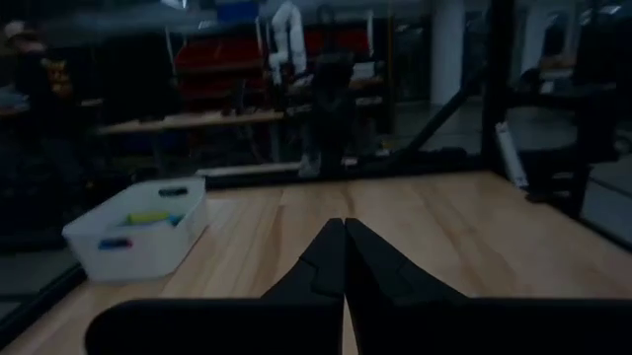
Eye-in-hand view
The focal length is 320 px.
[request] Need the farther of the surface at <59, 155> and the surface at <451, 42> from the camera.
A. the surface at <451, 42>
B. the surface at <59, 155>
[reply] A
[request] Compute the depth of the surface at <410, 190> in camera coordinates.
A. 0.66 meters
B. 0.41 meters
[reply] A
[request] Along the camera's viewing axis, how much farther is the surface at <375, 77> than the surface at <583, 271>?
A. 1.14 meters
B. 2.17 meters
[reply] B
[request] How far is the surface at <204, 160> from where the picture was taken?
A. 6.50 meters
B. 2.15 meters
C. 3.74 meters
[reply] C
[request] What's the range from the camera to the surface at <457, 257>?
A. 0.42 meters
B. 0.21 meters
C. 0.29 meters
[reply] A
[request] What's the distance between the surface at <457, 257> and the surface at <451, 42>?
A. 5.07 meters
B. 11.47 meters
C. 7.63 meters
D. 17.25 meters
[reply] A
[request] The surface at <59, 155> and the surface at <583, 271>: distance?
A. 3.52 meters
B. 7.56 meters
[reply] A
